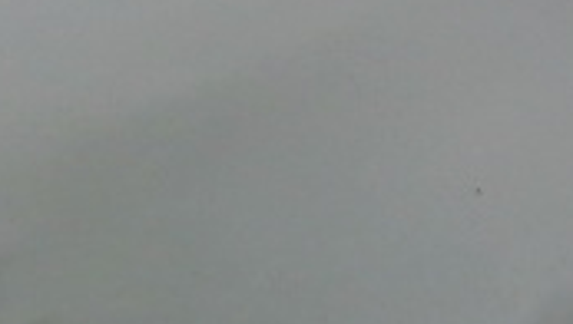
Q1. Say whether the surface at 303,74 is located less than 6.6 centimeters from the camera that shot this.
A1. no

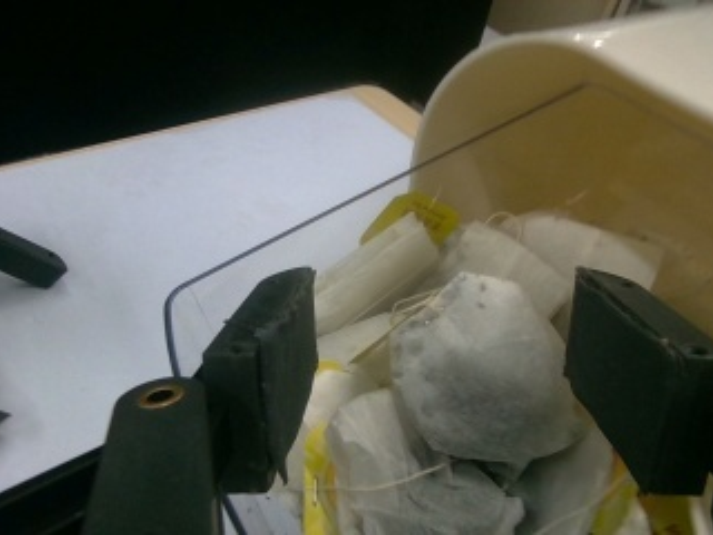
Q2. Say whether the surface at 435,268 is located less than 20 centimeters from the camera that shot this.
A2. yes

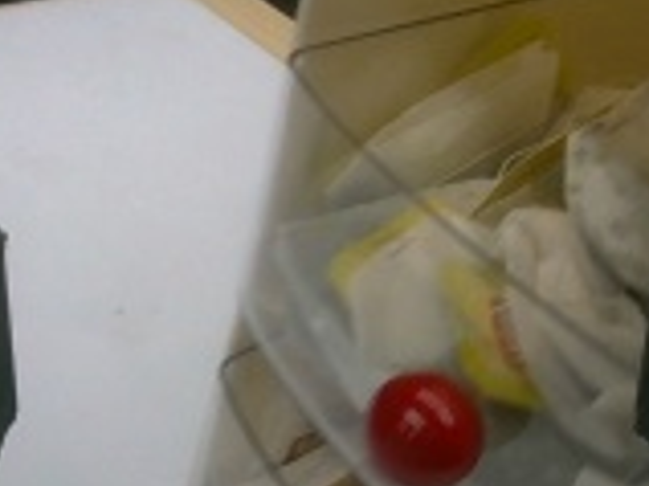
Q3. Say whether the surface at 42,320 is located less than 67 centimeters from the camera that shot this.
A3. yes

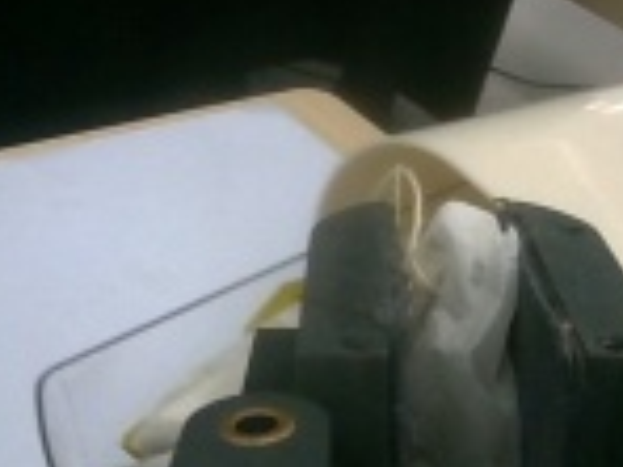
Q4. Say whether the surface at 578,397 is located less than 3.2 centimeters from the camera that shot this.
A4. no

